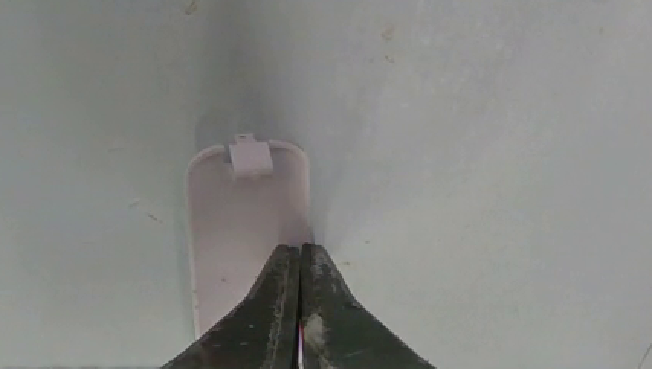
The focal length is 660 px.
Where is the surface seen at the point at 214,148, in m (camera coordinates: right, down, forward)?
(-0.024, -0.008, 0.141)

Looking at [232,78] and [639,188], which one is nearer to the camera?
[232,78]

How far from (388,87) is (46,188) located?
0.077m

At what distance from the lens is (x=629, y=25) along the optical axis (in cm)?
14.3

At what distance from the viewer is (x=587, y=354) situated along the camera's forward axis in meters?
0.173

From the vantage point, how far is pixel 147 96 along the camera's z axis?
135 millimetres

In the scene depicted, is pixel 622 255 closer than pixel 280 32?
No

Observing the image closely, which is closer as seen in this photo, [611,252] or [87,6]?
[87,6]

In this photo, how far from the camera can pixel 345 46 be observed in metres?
0.137

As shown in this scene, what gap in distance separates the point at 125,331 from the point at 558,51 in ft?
0.384

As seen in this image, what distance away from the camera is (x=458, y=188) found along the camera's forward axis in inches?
5.96

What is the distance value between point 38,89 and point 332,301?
75mm

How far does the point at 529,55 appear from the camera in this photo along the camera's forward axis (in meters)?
0.142

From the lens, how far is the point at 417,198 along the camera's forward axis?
0.495 feet

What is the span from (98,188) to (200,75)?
34 millimetres

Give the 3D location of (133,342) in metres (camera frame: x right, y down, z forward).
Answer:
(-0.046, 0.038, 0.156)

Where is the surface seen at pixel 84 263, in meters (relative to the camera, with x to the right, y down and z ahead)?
(-0.055, 0.018, 0.147)

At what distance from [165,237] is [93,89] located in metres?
0.036

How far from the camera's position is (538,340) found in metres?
0.170

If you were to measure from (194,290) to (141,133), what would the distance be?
0.129ft

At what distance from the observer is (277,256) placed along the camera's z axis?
0.435 feet
